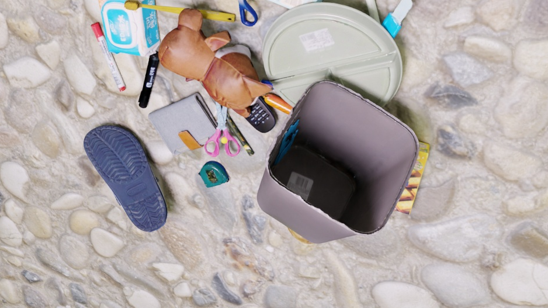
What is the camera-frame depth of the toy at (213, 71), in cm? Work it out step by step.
Edge pixels: (171, 30), (265, 93)
Actual size across the line of sight ≈ 19.5 cm
Apparent size = √((265 - 171)² + (93 - 30)²) = 113 px
Focal length ≈ 540 px
Depth = focal length × actual size / apparent size = 540 × 19.5 / 113 = 93.2 cm
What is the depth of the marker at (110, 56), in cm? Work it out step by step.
Edge pixels: (94, 22), (123, 91)
Actual size across the line of sight ≈ 14.8 cm
Apparent size = √((123 - 94)² + (91 - 22)²) = 75 px
Depth = focal length × actual size / apparent size = 540 × 14.8 / 75 = 106.6 cm
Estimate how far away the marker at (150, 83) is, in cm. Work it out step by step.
Edge pixels: (156, 52), (141, 108)
Actual size across the line of sight ≈ 11.4 cm
Apparent size = √((156 - 141)² + (108 - 52)²) = 58 px
Depth = focal length × actual size / apparent size = 540 × 11.4 / 58 = 106.1 cm
